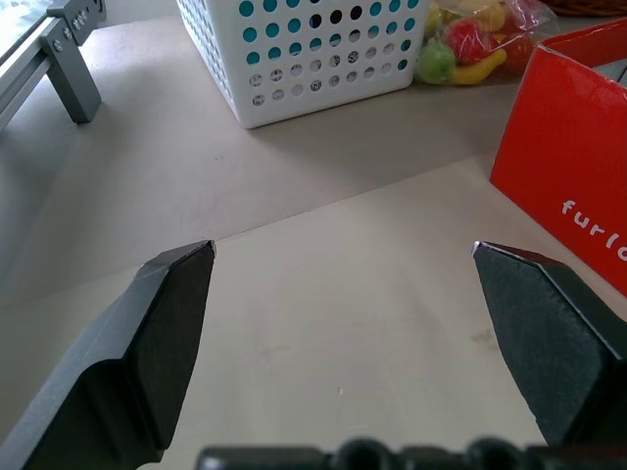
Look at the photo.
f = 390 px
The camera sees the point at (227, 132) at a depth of 281 millimeters.
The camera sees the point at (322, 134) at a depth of 274 millimeters.
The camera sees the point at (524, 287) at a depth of 80 millimeters.
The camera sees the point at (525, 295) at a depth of 80 millimeters.
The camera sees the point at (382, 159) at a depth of 254 millimeters.
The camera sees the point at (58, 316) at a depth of 181 millimeters.
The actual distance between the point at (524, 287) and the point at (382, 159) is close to 184 millimeters.
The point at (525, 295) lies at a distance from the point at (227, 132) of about 244 millimeters.
